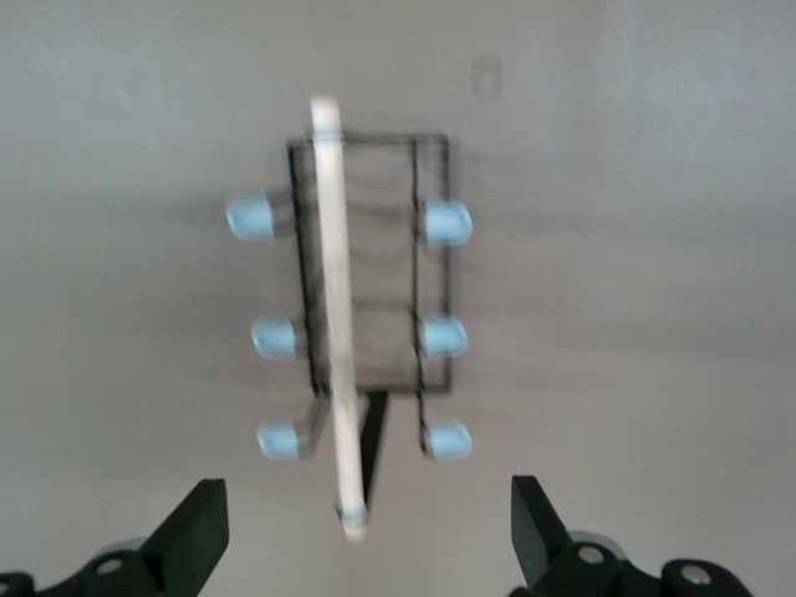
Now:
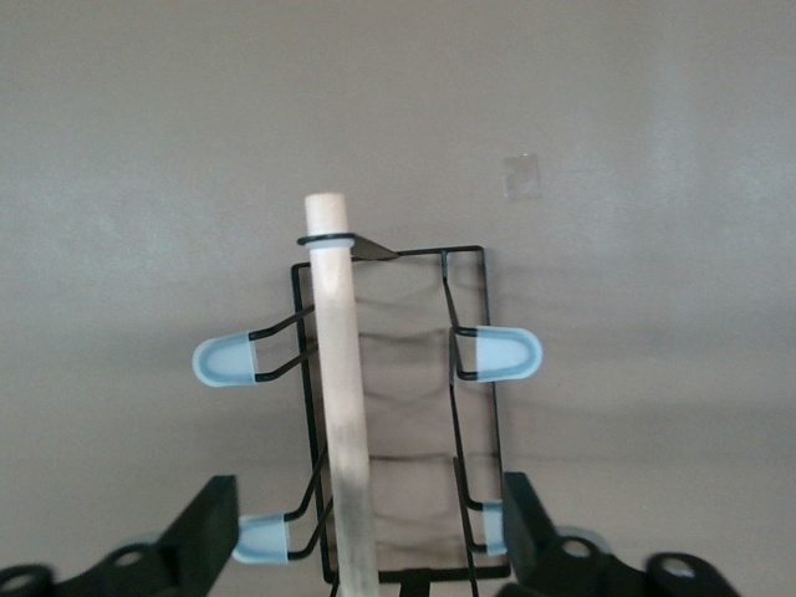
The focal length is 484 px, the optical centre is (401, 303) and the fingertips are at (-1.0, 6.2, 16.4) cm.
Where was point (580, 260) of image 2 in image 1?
[526, 152]
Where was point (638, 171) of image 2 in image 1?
[582, 77]
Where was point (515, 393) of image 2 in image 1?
[464, 260]
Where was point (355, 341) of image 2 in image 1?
[345, 217]
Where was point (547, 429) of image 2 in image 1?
[487, 288]
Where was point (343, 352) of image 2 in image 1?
[337, 226]
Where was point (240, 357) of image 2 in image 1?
[262, 220]
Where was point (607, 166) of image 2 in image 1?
[557, 71]
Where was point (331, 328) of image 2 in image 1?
[328, 207]
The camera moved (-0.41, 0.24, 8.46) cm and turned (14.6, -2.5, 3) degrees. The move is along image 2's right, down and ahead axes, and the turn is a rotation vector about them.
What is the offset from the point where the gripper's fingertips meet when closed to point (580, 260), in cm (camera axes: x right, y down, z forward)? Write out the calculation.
Same point in image 1: (526, 152)
Lens distortion: small
With the camera's turn undone = (526, 152) rotated by (-14.6, 2.5, -3) degrees = (538, 272)
Shift in x = 538 - 580 = -42 px
Pixels from centre = 538 - 401 = 137 px
Depth = (focal length * move right - pixels from centre * move ahead) / shift = (484 * (-0.41) - 137 * 8.46) / (-42) = (-198.44 - 1159.02) / (-42) = -1357.46 / (-42) = 32.3 cm
Right of the camera = (x - centre x) * depth / focal length = (580 - 401) * 32.3 / 484 = 11.9 cm
Down from the camera = (y - centre y) * depth / focal length = (260 - 303) * 32.3 / 484 = -2.9 cm
From the fingertips = (right, down, depth) - fingertips = (11.9, -2.9, 32.3) - (-1.0, 6.2, 16.4) = (12.9, -9.1, 15.9) cm
Would closing now pinch that exact spot? no
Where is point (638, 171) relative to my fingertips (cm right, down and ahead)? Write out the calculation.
Same point in image 1: (582, 77)
Lens distortion: small
With the camera's turn undone = (582, 77) rotated by (-14.6, 2.5, -3) degrees = (582, 203)
Shift in x = 582 - 638 = -56 px
Pixels from centre = 582 - 401 = 181 px
Depth = (focal length * move right - pixels from centre * move ahead) / shift = (484 * (-0.41) - 181 * 8.46) / (-56) = (-198.44 - 1531.26) / (-56) = -1729.7 / (-56) = 30.9 cm
Right of the camera ~ 15.3 cm
Down from the camera ~ -8.6 cm
From the fingertips = (right, down, depth) - fingertips = (15.3, -8.6, 30.9) - (-1.0, 6.2, 16.4) = (16.3, -14.8, 14.5) cm
Would closing now pinch that exact spot? no
